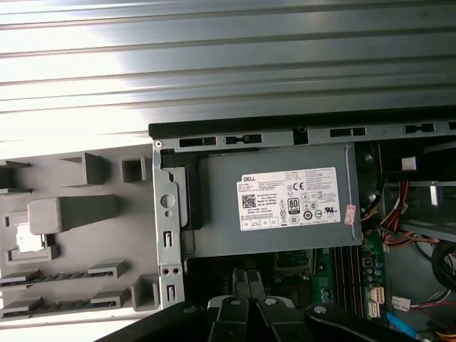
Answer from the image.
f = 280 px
the white label at column 300, row 197 est. width (millimetres) = 42
the white label at column 300, row 197 length estimate (millimetres) = 78
